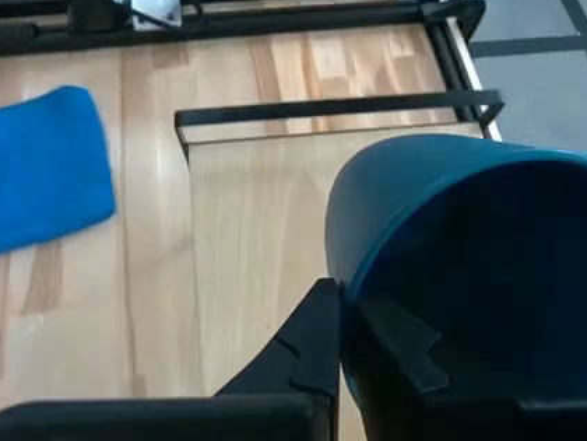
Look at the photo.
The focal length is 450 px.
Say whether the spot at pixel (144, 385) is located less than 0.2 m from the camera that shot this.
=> No.
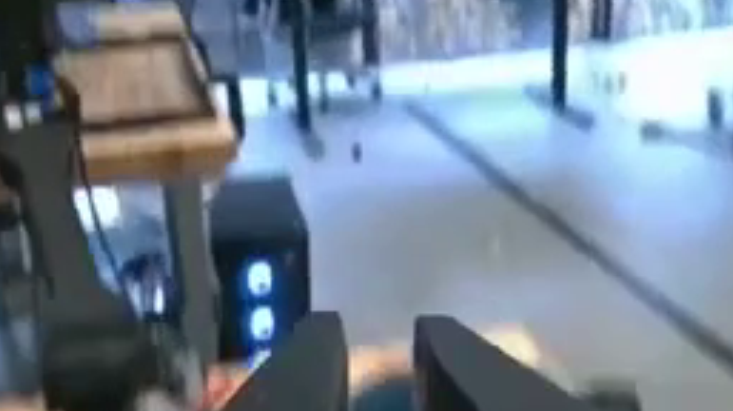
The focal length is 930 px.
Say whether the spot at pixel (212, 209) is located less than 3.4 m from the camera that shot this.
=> Yes.
